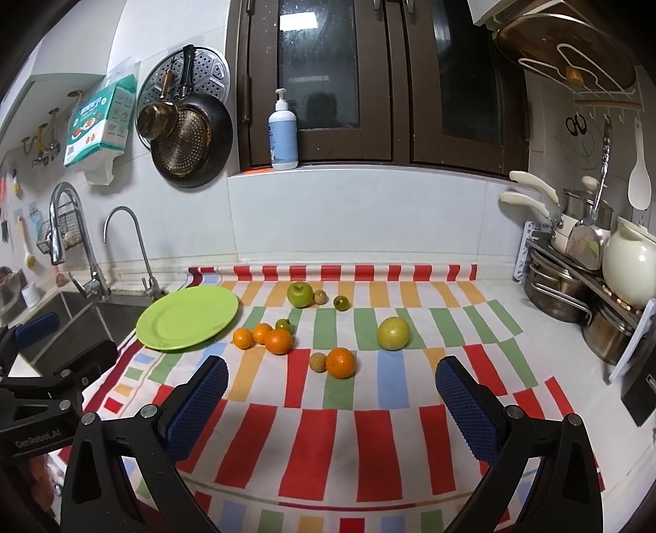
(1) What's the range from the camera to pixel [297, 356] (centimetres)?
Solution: Roughly 36.3cm.
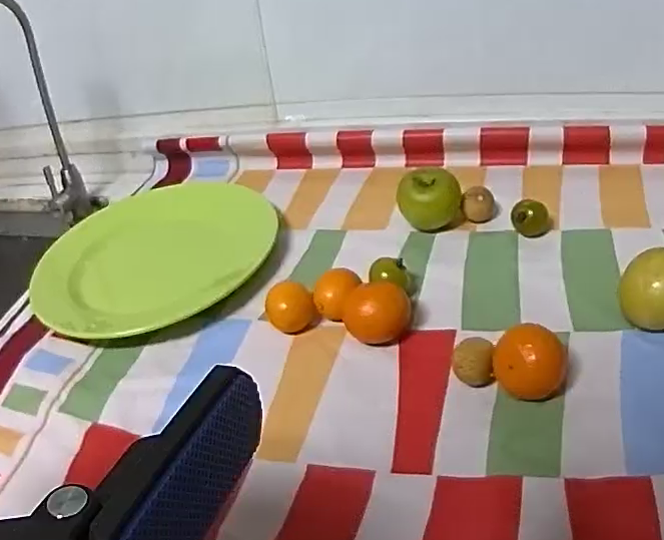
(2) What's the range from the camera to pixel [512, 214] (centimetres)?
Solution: Roughly 44.4cm.
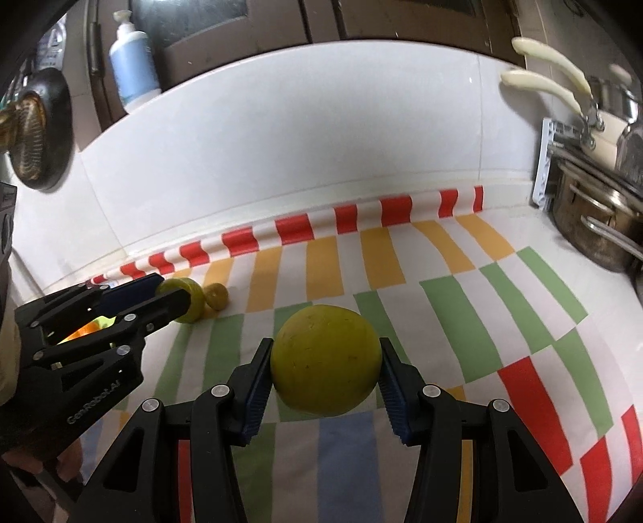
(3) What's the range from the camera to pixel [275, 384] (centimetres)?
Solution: Roughly 9.6cm.
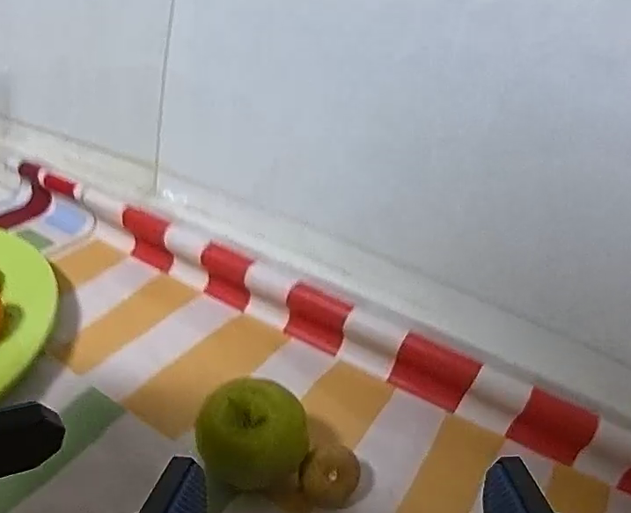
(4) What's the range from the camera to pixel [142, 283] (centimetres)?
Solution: Roughly 35.1cm.
